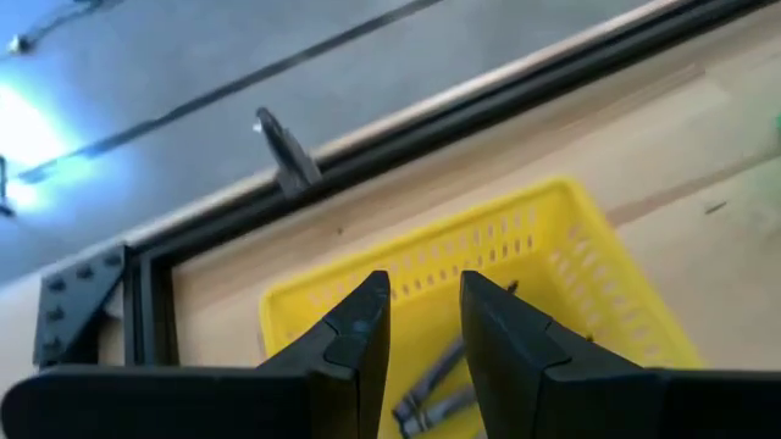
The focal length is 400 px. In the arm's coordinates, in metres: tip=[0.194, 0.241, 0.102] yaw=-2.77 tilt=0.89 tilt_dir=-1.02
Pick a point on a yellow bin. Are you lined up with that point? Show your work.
Yellow bin: pixel (535, 239)
Going straight down, the gripper lands at: (459, 364)
Error right in the picture ≈ 0.046 m
Error up in the picture ≈ 0.056 m
Picture right, in the arm's axes = (cos(yaw), sin(yaw)) = (cos(-2.77), sin(-2.77)) = (-0.932, -0.363)
Picture up, in the arm's axes = (-sin(yaw), cos(yaw)) = (0.363, -0.932)
Move = error right × picture right + error up × picture up = 0.046 × (-0.932, -0.363) + 0.056 × (0.363, -0.932) = (-0.023, -0.069) m
Target = tip + move = (0.194, 0.241) + (-0.023, -0.069) = (0.171, 0.172) m
Distance to move = √((-0.023)² + (-0.069)²) = 0.073 m
Lined up (within 0.02 m)? 0.073 ≥ 0.02, so no
